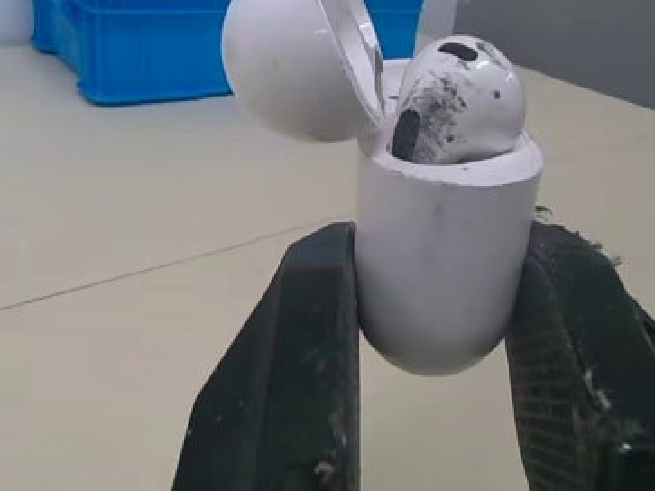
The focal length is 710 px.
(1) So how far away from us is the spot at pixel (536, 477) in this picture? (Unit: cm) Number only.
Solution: 7.5
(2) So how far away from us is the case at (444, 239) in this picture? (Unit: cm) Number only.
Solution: 7.3
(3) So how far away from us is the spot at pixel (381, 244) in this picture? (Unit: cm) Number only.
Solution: 7.7
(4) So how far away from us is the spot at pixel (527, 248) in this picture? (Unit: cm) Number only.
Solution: 8.0
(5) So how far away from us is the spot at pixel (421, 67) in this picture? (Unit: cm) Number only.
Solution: 7.3
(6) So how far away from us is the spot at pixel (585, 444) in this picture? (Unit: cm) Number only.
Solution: 6.2
